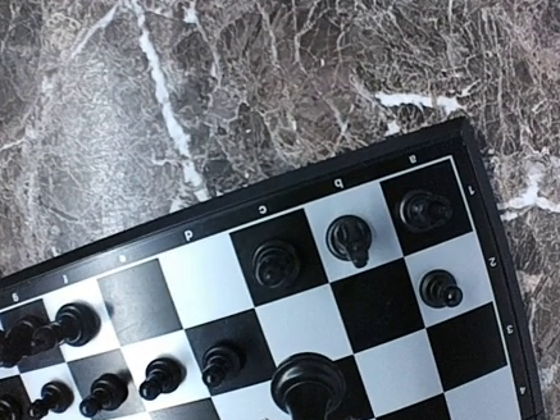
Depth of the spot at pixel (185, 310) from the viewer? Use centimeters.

17

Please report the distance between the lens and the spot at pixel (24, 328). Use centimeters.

17

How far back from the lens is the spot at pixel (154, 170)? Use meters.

0.19

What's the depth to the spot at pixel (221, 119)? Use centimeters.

19

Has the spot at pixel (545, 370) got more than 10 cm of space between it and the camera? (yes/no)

yes

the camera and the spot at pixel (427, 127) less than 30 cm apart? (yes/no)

yes

